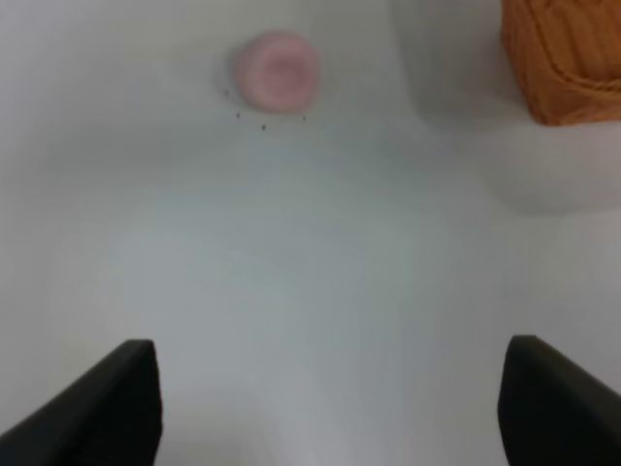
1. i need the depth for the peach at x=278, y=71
Depth: 470 mm.
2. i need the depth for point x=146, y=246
Depth: 439 mm.
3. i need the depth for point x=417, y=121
Depth: 493 mm.
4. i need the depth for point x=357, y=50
Depth: 524 mm.
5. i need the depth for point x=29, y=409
Depth: 389 mm.
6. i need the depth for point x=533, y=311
Depth: 426 mm.
